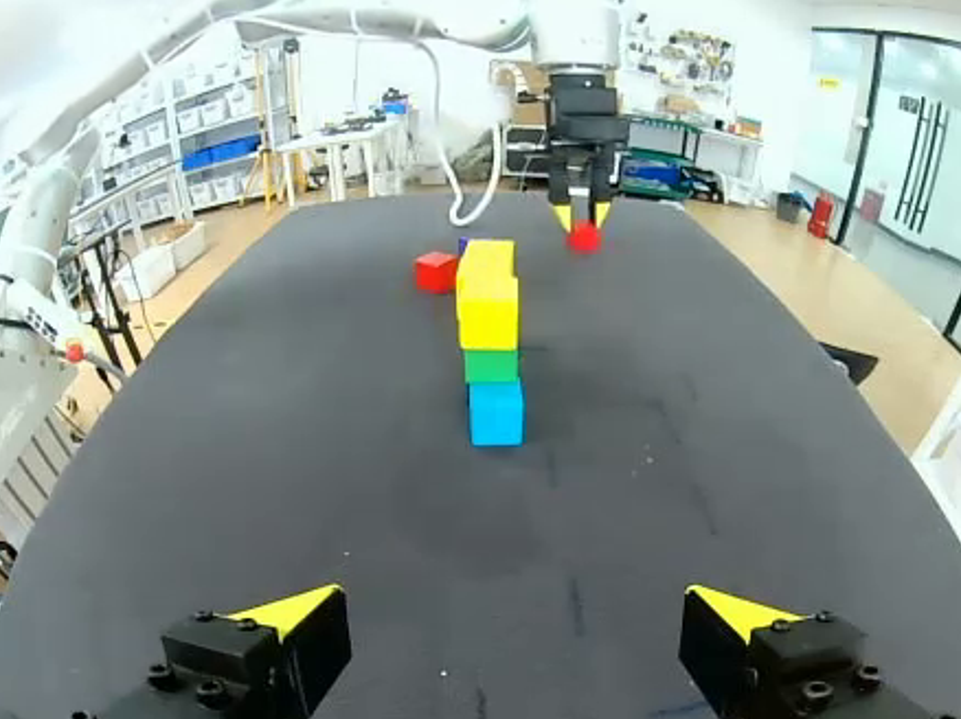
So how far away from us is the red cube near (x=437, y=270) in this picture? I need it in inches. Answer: approximately 16.1 inches
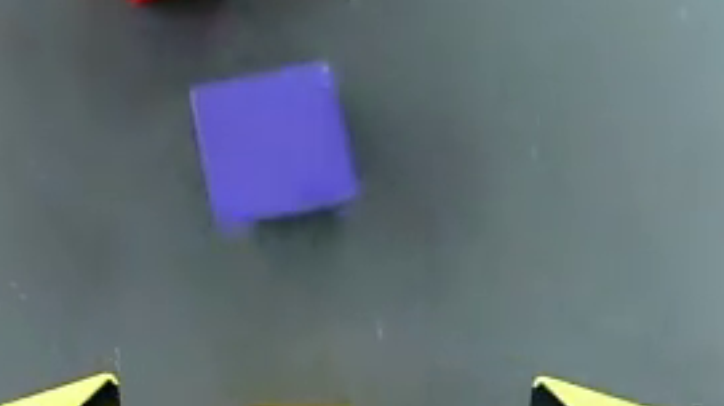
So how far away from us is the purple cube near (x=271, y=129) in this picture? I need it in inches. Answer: approximately 4.6 inches
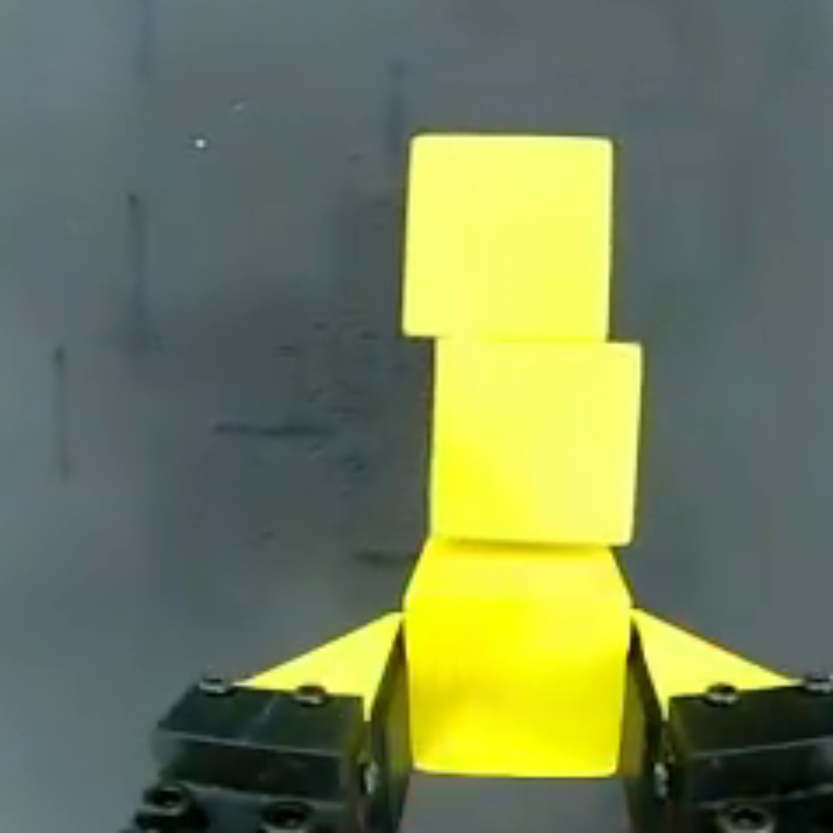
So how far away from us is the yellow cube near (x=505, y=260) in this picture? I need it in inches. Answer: approximately 4.2 inches
